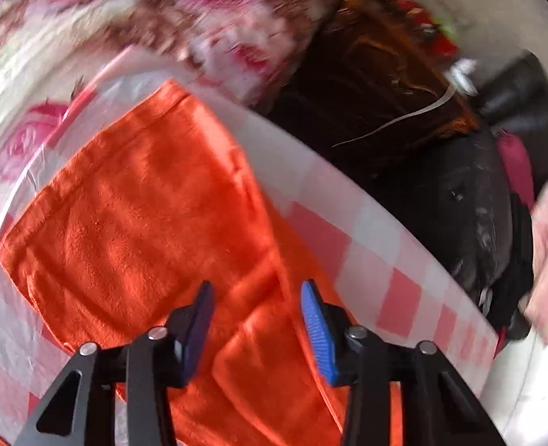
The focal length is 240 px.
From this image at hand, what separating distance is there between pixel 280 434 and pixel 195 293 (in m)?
0.119

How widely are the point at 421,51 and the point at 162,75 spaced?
2.297ft

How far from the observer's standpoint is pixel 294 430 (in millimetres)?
128

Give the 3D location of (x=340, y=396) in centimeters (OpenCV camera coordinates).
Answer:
(5.1, 12.5, 13.9)

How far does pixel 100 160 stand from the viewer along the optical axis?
0.108 m

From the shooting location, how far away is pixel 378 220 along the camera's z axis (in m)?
0.187

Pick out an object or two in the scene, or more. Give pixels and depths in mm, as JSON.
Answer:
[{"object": "pants", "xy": [134, 220], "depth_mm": 113}]

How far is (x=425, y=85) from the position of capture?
1.759 feet

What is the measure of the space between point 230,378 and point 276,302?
2.14 inches

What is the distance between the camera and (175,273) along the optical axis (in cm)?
11.7

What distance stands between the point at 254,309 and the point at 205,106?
0.407ft

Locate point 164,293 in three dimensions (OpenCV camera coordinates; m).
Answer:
(-0.055, 0.036, 0.111)

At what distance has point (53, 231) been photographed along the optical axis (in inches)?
3.63

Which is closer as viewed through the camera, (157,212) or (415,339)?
(157,212)

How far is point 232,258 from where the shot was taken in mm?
132

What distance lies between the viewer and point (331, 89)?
70.2 centimetres

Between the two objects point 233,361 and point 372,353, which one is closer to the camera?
point 372,353

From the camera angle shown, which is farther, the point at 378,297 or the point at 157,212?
the point at 378,297
